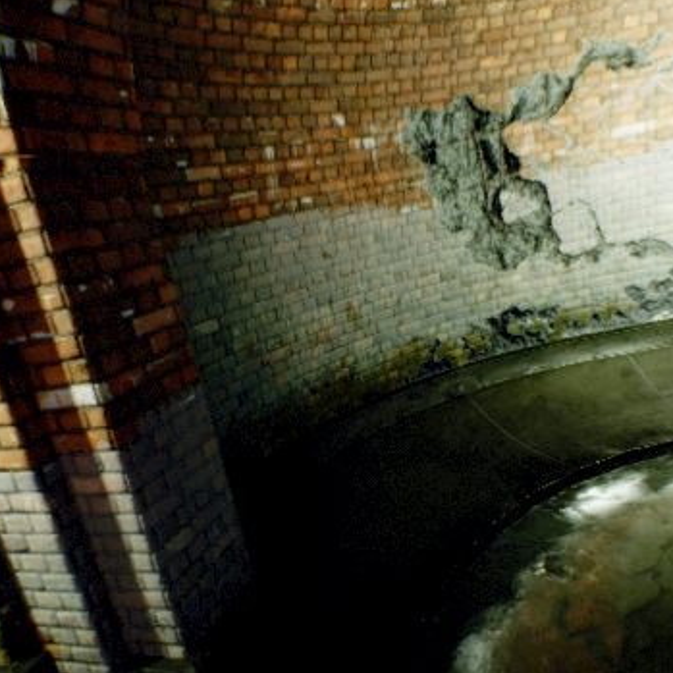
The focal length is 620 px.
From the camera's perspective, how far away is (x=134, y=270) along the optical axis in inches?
105

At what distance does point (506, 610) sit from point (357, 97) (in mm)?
3924

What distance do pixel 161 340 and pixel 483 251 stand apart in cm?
389

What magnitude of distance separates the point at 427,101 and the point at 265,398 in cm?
286

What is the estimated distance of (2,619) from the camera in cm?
256

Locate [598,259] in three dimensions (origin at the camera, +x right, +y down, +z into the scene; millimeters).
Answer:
(2535, -692, 6072)

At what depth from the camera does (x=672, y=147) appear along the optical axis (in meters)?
5.83

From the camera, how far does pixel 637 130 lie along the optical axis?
583 cm

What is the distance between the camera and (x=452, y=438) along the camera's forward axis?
5276 millimetres

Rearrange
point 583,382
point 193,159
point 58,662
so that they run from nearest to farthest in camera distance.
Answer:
point 58,662, point 193,159, point 583,382

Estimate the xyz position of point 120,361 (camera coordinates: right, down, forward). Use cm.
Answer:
(-86, 12, 249)

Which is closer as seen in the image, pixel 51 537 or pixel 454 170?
pixel 51 537

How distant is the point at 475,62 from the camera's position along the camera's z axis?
553 cm

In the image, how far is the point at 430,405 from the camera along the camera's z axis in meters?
5.69

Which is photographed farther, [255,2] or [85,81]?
[255,2]

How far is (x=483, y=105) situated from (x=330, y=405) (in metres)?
2.92

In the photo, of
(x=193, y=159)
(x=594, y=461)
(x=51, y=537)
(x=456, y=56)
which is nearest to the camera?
(x=51, y=537)

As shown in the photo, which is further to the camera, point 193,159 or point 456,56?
point 456,56

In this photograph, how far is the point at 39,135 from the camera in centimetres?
226

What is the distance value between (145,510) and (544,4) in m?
5.13

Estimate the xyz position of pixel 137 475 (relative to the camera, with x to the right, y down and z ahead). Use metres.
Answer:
(-0.81, 0.58, 2.48)

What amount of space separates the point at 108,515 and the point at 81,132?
1.49 m

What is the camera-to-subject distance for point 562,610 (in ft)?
10.6
